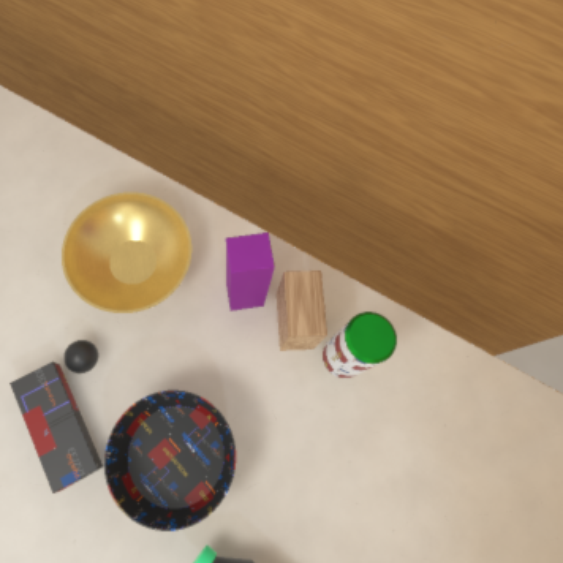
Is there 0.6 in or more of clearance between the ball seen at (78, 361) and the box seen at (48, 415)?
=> no
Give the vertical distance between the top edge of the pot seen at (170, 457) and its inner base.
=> approximately 2.4 in
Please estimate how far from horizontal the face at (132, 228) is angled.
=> approximately 32 degrees
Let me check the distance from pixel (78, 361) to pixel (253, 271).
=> approximately 9.4 in
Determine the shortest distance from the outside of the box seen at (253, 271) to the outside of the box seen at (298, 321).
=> approximately 0.7 in
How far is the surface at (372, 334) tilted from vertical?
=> approximately 90 degrees
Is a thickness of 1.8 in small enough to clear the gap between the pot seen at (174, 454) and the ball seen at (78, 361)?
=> yes
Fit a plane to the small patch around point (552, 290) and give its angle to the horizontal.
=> approximately 90 degrees
